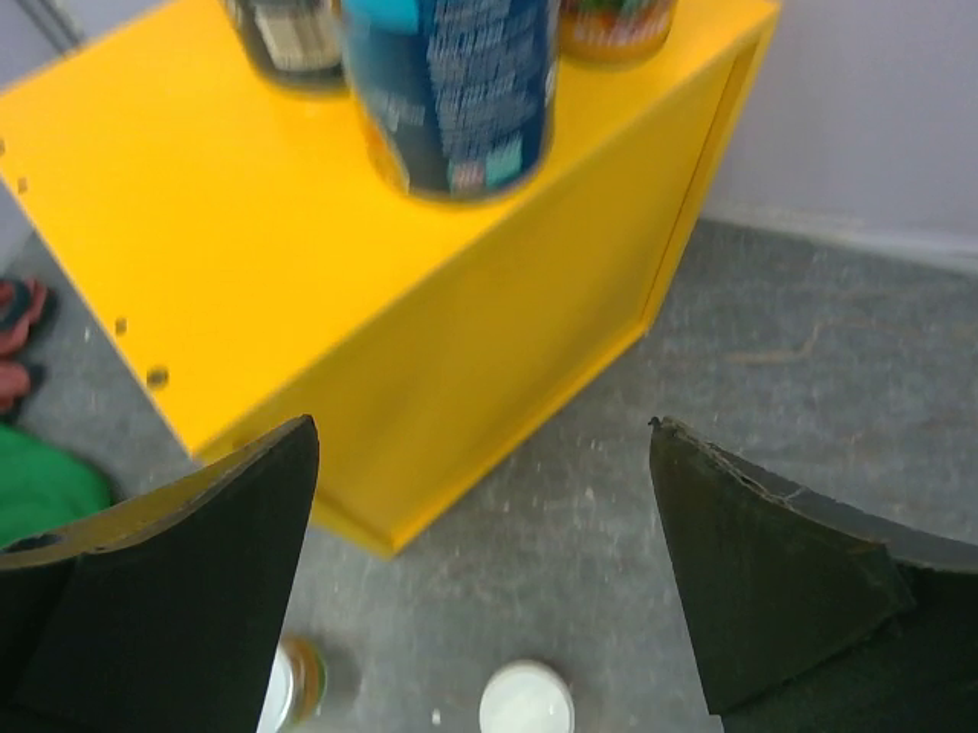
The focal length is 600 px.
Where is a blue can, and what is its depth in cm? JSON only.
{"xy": [453, 77], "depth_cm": 19.3}
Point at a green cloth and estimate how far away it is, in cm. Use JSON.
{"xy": [49, 489], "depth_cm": 53.5}
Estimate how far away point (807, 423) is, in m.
0.563
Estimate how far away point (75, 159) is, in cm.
27.9
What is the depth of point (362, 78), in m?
0.205
